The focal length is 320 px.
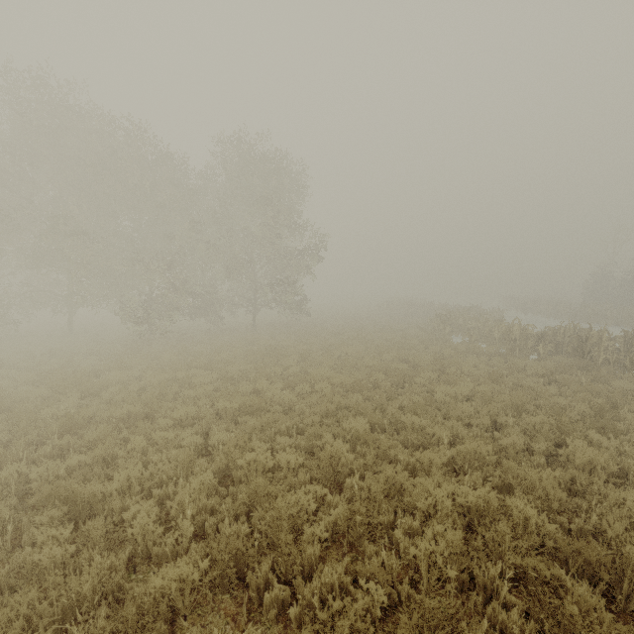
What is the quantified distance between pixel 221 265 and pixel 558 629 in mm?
22635

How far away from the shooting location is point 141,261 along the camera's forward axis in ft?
63.8

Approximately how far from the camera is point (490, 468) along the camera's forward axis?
6012 millimetres

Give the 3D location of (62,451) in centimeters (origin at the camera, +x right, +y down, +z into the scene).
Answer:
(-608, 321, 759)

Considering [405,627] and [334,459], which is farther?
[334,459]

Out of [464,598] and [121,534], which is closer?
[464,598]

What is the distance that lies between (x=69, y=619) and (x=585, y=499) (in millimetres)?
7636

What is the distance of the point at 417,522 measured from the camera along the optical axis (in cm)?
469

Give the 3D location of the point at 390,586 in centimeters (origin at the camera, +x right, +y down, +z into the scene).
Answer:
(94, 345, 405)

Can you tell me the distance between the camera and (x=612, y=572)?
3.78 m

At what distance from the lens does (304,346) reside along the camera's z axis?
1761 cm

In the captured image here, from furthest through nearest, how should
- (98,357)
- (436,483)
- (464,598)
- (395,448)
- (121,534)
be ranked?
(98,357) → (395,448) → (436,483) → (121,534) → (464,598)

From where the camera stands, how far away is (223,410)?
8.80 m

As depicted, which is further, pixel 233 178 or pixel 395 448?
pixel 233 178

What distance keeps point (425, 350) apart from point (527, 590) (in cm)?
1288

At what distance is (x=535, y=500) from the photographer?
4984mm

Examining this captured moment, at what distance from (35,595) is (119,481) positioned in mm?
2019

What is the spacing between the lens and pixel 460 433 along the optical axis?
24.8ft

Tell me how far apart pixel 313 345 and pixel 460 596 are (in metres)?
14.5

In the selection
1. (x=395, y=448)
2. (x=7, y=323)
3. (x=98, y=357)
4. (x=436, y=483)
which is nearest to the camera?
(x=436, y=483)

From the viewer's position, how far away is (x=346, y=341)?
806 inches

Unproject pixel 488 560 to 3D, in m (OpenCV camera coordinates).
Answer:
(2.40, 3.40, 4.43)

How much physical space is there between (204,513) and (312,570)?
2.03 metres
